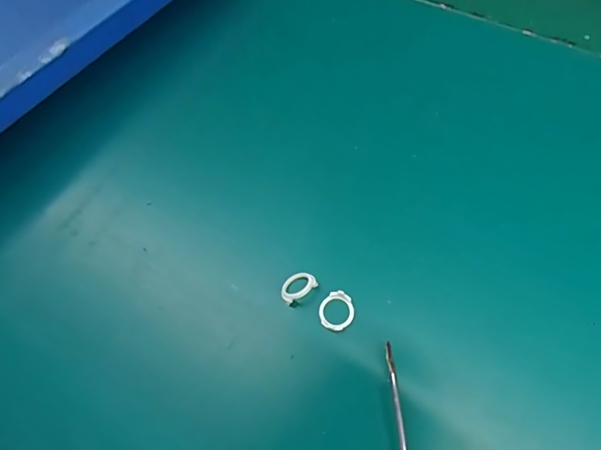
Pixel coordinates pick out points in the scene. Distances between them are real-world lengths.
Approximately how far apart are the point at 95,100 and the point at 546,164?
27.4 cm

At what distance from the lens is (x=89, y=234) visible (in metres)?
0.209

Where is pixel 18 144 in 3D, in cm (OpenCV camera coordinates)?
(-16.2, -4.6, 24.4)

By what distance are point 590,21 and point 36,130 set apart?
31.4 cm

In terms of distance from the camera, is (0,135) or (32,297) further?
(0,135)

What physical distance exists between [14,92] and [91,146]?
47 millimetres

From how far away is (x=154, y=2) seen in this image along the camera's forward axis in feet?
0.822

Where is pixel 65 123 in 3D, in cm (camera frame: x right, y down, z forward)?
(-13.9, -6.0, 25.2)

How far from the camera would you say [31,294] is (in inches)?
8.48

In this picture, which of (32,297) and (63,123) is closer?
(32,297)

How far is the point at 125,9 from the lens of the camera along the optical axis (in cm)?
23.2

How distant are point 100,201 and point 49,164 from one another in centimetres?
6.0

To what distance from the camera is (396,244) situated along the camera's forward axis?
301 millimetres

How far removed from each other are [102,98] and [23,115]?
4.4 cm

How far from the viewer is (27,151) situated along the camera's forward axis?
0.244 metres

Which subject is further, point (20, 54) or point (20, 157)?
point (20, 157)

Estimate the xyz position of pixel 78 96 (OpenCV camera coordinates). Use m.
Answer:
(-0.133, -0.077, 0.255)

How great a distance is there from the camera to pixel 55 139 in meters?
0.248

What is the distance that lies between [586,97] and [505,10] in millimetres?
65

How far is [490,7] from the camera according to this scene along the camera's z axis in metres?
0.239

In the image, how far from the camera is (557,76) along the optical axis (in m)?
0.231
